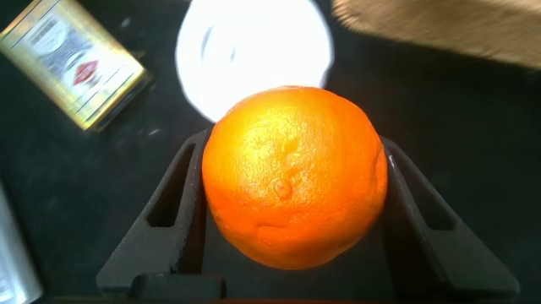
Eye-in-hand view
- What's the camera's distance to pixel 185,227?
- Approx. 81 mm
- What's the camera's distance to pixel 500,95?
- Approx. 220 mm
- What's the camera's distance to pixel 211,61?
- Approx. 189 mm
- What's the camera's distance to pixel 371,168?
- Approx. 90 mm
